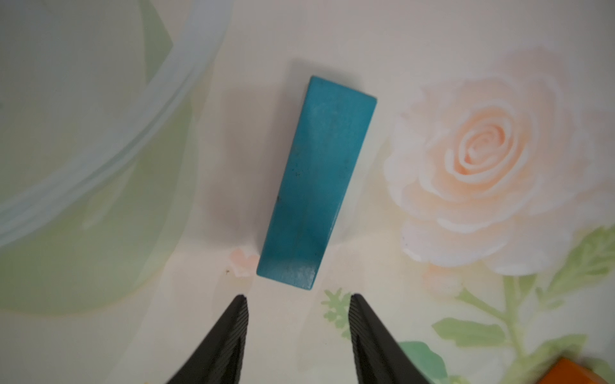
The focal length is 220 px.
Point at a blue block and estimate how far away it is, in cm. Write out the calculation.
Pixel: (338, 109)
Edges: (286, 283), (344, 87)
Span in pixels = sqrt((344 - 286)**2 + (283 - 87)**2) = 204 px
Physical span ~ 9.2 cm
Distance from the camera = focal length * physical span / span in pixels = 220 * 9.2 / 204 = 9.9 cm
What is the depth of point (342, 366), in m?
0.14
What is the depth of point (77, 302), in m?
0.13
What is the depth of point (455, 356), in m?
0.13
